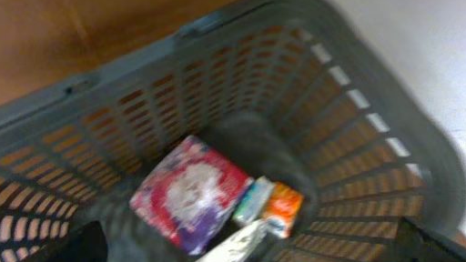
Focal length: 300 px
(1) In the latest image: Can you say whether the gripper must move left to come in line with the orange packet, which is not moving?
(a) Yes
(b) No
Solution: (b)
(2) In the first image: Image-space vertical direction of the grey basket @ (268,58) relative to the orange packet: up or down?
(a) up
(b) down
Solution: (a)
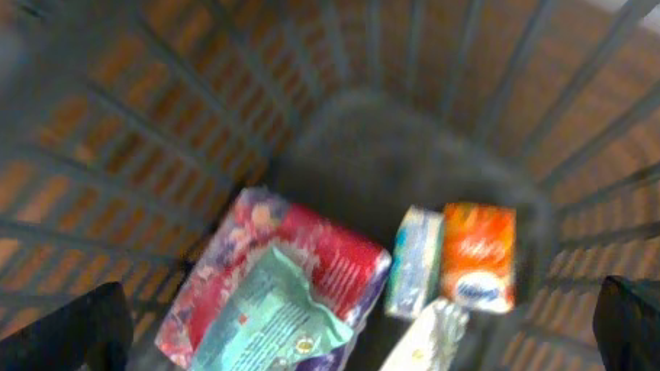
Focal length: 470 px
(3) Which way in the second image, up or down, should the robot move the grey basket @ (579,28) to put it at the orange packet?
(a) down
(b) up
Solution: (a)
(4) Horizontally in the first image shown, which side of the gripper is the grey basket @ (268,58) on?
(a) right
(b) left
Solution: (a)
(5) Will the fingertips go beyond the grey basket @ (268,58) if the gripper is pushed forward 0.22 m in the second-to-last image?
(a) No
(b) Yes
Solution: (a)
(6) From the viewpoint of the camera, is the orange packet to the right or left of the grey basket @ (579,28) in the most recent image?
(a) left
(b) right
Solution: (a)
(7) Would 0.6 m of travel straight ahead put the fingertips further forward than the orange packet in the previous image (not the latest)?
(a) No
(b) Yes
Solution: (b)
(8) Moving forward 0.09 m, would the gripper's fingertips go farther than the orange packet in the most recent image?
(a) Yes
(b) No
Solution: (b)
